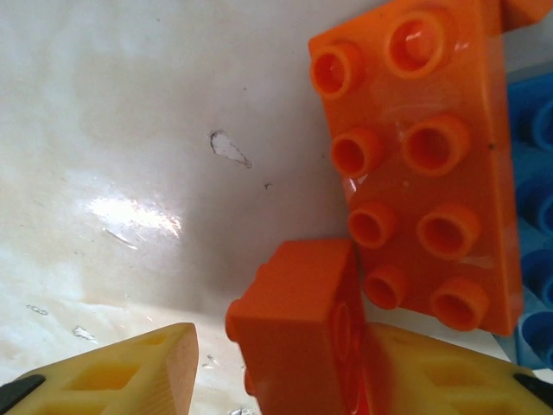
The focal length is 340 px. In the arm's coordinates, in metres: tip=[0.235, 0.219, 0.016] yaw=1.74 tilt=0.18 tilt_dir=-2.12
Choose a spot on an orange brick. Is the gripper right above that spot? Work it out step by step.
Orange brick: at (408, 77)
Where the gripper would land: (278, 339)
Error right in the picture ≈ 0.022 m
Error up in the picture ≈ 0.066 m
Picture right, in the arm's axes = (cos(yaw), sin(yaw)) = (cos(1.74), sin(1.74)) = (-0.168, 0.986)
Picture up, in the arm's axes = (-sin(yaw), cos(yaw)) = (-0.986, -0.168)
Move = error right · picture right + error up · picture up = 0.022 · (-0.168, 0.986) + 0.066 · (-0.986, -0.168) = (-0.069, 0.011) m
Goal = tip + move = (0.235, 0.219) + (-0.069, 0.011) = (0.166, 0.230) m
Distance to move = √((-0.069)² + 0.011²) = 0.070 m
Lined up (within 0.02 m)? 0.070 ≥ 0.02, so no
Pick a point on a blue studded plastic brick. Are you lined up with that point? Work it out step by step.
Blue studded plastic brick: at (529, 346)
Where the gripper would land: (278, 339)
Error right in the picture ≈ 0.059 m
Error up in the picture ≈ 0.008 m, after correcting for the viewing angle (in raw pixels, the point is below the landing spot)
Picture right, in the arm's axes = (cos(yaw), sin(yaw)) = (cos(1.74), sin(1.74)) = (-0.168, 0.986)
Picture up, in the arm's axes = (-sin(yaw), cos(yaw)) = (-0.986, -0.168)
Move = error right · picture right + error up · picture up = 0.059 · (-0.168, 0.986) + 0.008 · (-0.986, -0.168) = (-0.018, 0.057) m
Goal = tip + move = (0.235, 0.219) + (-0.018, 0.057) = (0.217, 0.276) m
Distance to move = √((-0.018)² + 0.057²) = 0.060 m
Lined up (within 0.02 m)? 0.060 ≥ 0.02, so no
